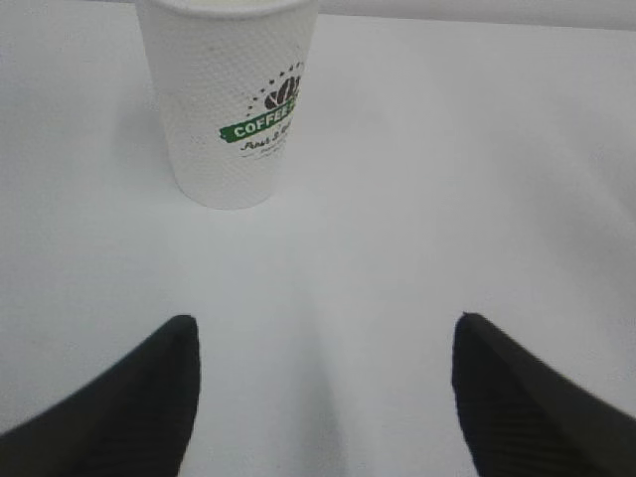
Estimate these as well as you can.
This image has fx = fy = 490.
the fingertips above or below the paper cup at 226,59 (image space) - below
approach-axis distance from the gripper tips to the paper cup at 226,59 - 4 inches
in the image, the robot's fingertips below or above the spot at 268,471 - above
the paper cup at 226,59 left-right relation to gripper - left
